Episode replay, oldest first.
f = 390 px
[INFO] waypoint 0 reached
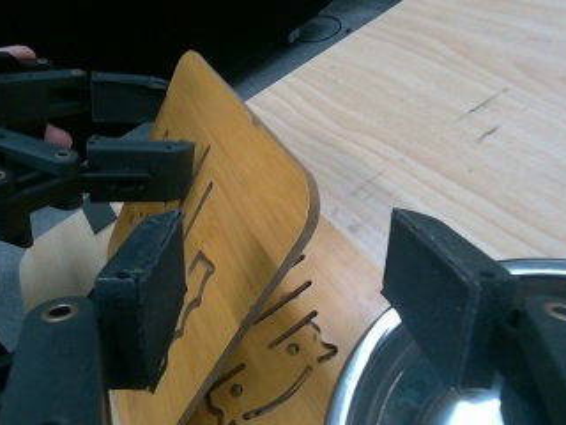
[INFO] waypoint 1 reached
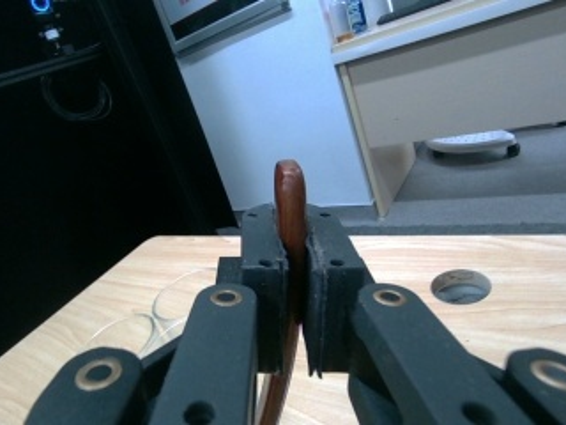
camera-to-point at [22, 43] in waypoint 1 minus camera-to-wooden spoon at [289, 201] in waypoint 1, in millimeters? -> ~1180 millimeters
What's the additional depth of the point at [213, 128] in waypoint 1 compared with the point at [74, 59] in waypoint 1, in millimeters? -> ~417 millimeters
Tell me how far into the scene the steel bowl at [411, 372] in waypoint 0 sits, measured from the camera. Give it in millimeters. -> ~139 millimeters
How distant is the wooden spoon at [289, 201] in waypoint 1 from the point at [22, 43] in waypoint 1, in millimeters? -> ~1607 millimeters
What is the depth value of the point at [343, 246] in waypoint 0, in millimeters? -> ~203 millimeters
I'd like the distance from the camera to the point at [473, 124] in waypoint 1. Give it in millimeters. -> ~1350 millimeters
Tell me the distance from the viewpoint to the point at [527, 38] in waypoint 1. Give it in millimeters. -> ~1154 millimeters
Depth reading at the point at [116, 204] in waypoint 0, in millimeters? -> ~288 millimeters
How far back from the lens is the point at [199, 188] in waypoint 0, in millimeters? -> ~151 millimeters
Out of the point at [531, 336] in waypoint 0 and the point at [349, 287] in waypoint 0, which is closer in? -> The point at [531, 336] in waypoint 0
